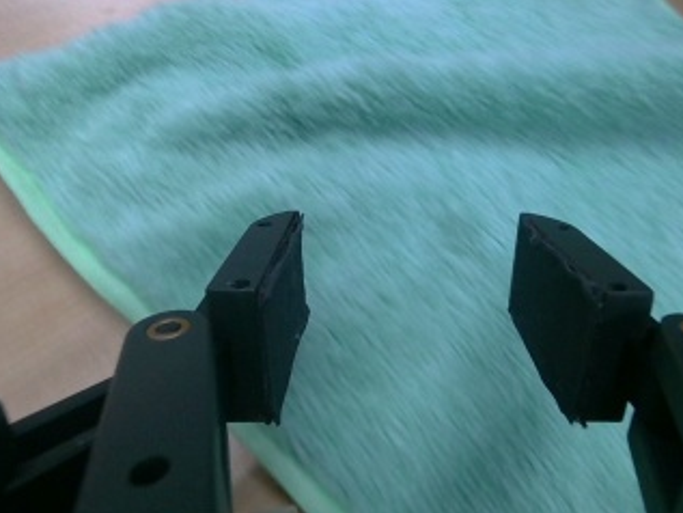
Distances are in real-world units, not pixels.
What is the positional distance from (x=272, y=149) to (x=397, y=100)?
0.046 metres

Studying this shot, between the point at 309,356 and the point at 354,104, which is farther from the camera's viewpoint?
the point at 354,104

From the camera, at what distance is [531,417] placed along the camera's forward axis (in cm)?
11.5

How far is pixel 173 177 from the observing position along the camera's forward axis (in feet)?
0.455

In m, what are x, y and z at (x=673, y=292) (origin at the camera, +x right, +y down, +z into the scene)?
(0.100, 0.011, 0.133)

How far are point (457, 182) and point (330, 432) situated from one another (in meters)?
0.084

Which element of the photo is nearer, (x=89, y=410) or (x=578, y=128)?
(x=89, y=410)

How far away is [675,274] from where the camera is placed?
136 mm

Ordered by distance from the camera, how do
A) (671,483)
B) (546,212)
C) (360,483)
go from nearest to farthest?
(671,483) < (360,483) < (546,212)

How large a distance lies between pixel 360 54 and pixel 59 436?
0.145m

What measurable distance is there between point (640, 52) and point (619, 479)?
14.8 centimetres

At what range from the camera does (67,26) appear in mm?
161

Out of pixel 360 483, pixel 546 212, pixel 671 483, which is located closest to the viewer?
pixel 671 483

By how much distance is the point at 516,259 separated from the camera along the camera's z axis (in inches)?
4.00

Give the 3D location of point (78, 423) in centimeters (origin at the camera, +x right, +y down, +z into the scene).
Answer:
(-3.8, 2.4, 7.0)

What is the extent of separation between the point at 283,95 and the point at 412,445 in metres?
0.114

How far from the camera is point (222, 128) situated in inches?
5.81

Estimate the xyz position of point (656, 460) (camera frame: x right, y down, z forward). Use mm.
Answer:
(45, 29, 63)

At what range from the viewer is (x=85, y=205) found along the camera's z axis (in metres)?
0.133

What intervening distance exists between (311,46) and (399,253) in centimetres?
8.5

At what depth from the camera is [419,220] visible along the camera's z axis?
13.8cm

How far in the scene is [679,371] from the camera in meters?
0.059

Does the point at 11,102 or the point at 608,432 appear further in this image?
the point at 11,102
